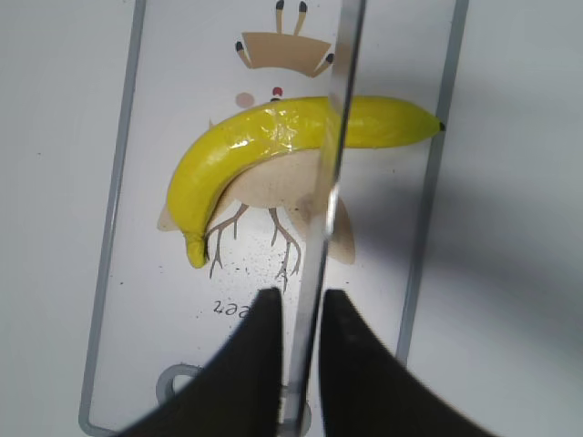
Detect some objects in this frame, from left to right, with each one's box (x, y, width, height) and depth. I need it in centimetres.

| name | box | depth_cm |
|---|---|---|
| white cutting board | [86, 0, 369, 433] | 32.5 |
| yellow banana | [168, 97, 276, 171] | 27.1 |

